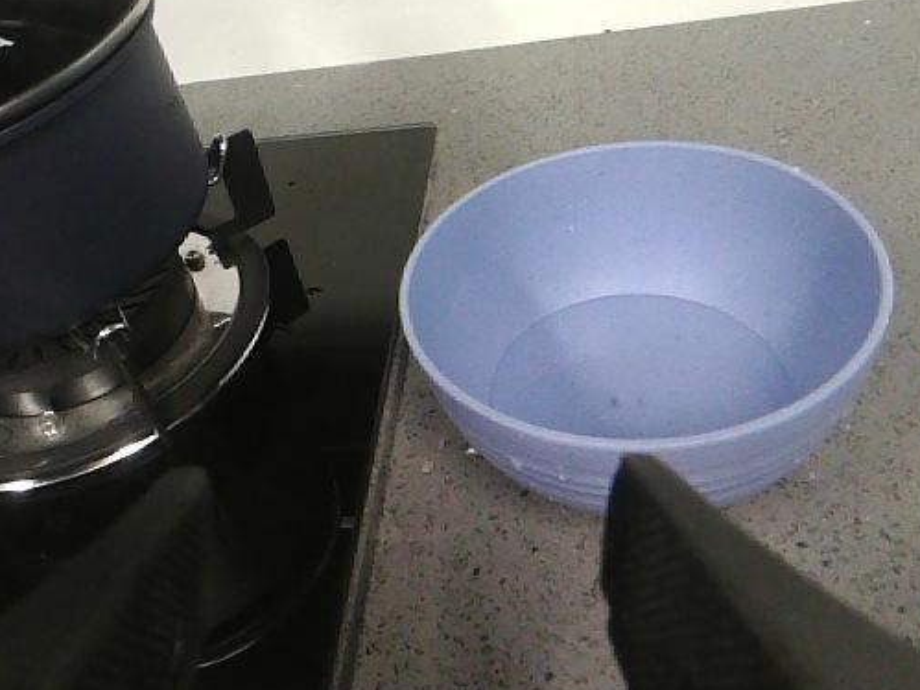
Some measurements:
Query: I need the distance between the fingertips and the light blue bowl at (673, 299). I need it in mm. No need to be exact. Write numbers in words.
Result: two hundred seventy-two millimetres
